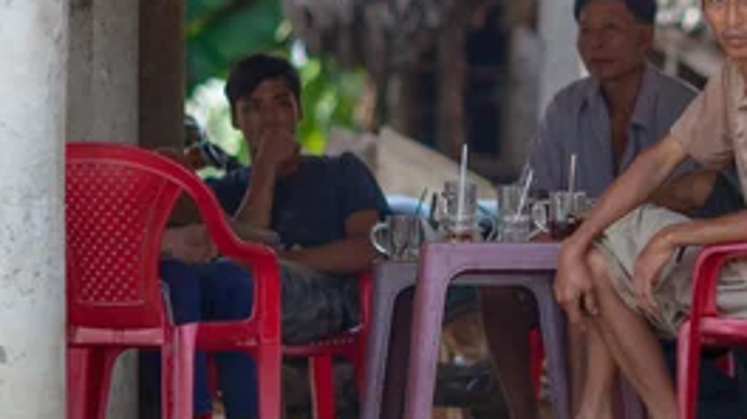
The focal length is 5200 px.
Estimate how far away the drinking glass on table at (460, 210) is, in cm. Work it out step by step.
Edges: (457, 180), (462, 240)
True size: about 14.8 cm
Size in the image = sqrt((462 - 457)^2 + (240 - 180)^2) = 60 px
Distance = focal length * true size / size in the image = 5200 * 14.8 / 60 = 1282.7 cm
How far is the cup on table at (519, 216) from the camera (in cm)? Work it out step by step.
Edges: (521, 185), (521, 242)
True size: about 14.1 cm
Size in the image = 242 - 185 = 57 px
Distance = focal length * true size / size in the image = 5200 * 14.1 / 57 = 1286.3 cm
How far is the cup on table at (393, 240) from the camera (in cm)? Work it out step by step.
Edges: (370, 237), (422, 237)
True size: about 13.3 cm
Size in the image = 422 - 370 = 52 px
Distance = focal length * true size / size in the image = 5200 * 13.3 / 52 = 1330.0 cm
